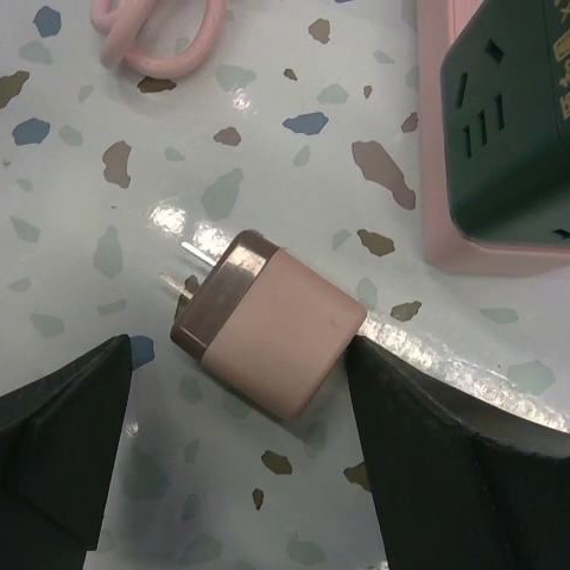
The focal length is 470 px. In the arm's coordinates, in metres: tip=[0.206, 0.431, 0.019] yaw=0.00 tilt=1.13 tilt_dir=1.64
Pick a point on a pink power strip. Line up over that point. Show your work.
Pink power strip: pixel (442, 18)
Going straight down, the gripper lands at: (237, 348)
Gap right in the picture ≈ 0.067 m
Gap up in the picture ≈ 0.098 m
Picture right, in the arm's axes = (cos(yaw), sin(yaw)) = (cos(0.00), sin(0.00)) = (1.000, 0.000)
Picture up, in the arm's axes = (-sin(yaw), cos(yaw)) = (0.000, 1.000)
Move = gap right × picture right + gap up × picture up = 0.067 × (1.000, 0.000) + 0.098 × (0.000, 1.000) = (0.067, 0.098) m
New position = tip + move = (0.206, 0.431) + (0.067, 0.098) = (0.273, 0.529) m
Length of the move = √(0.067² + 0.098²) = 0.119 m
Lined up to begin with (within 0.02 m)? 0.119 ≥ 0.02, so no
